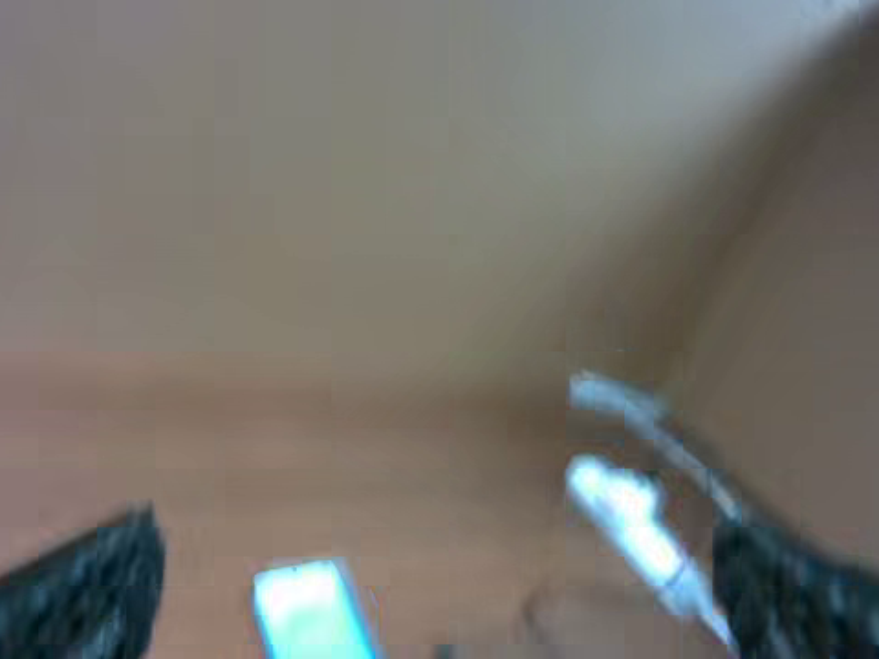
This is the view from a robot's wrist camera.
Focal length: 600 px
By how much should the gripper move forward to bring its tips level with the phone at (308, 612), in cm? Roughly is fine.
22
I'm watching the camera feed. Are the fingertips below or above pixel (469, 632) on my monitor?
above
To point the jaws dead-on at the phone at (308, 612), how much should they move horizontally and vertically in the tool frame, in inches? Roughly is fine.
left: 4, then down: 12
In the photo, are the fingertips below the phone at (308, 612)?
no
